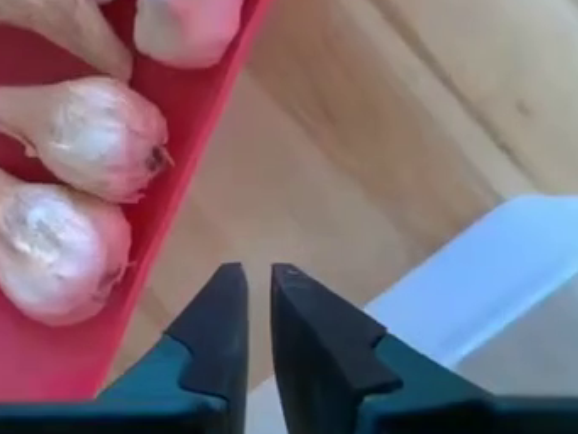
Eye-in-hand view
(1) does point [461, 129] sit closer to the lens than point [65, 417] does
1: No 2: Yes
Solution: 1
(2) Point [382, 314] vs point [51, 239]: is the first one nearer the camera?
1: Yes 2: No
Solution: 2
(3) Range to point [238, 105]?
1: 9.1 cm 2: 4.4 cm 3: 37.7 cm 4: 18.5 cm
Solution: 4
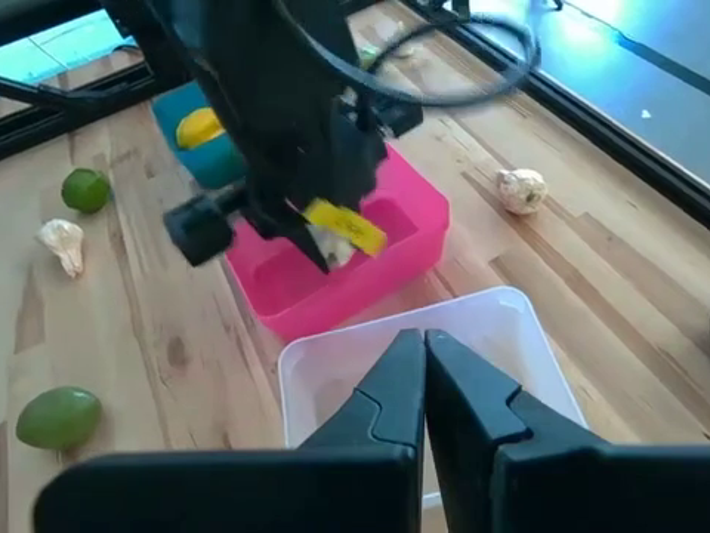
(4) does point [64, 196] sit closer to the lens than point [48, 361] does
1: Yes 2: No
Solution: 2
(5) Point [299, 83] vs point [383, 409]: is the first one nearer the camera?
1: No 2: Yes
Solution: 1
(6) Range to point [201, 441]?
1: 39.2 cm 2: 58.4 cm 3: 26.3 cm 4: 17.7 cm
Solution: 1
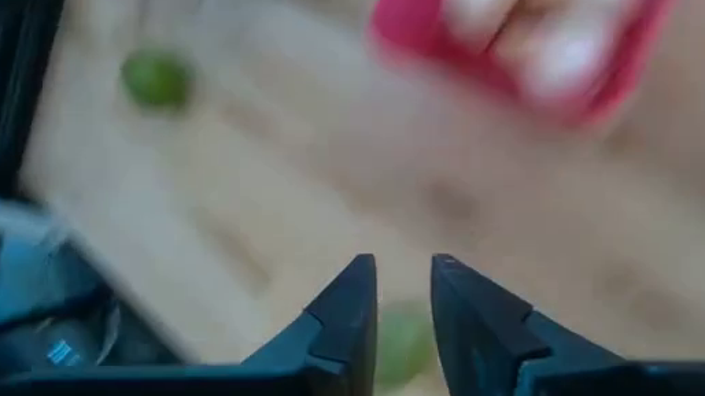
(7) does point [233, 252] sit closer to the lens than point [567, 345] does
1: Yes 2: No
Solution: 2
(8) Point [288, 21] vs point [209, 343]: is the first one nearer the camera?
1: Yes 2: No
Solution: 1
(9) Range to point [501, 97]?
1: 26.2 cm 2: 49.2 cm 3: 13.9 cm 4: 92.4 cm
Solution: 1
